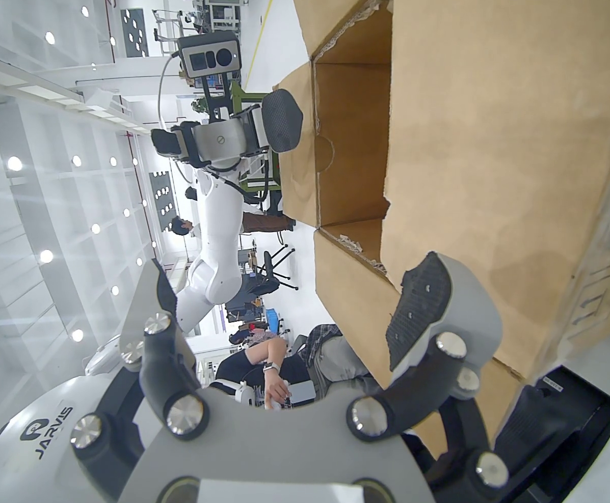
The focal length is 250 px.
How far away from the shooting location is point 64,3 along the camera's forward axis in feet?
10.926

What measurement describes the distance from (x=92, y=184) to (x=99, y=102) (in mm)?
1561

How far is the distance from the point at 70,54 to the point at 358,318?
21.087 feet

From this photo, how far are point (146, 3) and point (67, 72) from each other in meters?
2.434

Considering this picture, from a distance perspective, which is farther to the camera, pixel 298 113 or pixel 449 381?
pixel 298 113

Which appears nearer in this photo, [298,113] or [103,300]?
[298,113]

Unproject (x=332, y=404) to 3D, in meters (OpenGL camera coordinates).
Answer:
(0.006, -0.039, -0.061)

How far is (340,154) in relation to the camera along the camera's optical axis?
0.364 m

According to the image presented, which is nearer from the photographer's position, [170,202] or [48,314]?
[48,314]

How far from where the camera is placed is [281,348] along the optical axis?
45.94 inches

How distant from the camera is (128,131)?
5.464 meters

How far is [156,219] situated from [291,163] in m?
6.680

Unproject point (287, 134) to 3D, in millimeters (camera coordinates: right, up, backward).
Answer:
(-20, 122, -250)

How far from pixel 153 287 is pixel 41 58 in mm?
5862

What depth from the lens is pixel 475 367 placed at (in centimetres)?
7.7

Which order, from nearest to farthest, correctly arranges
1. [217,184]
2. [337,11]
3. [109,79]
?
[337,11] → [217,184] → [109,79]

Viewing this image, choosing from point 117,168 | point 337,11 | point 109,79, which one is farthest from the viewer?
point 117,168

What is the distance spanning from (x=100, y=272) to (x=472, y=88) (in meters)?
5.932

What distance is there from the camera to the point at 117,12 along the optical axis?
432.8 centimetres

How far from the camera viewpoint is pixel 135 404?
72 mm

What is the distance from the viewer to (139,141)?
547.6 centimetres

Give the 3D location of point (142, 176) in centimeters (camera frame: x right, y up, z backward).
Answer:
(-403.3, 184.4, -563.9)

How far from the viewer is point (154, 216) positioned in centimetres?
585.6
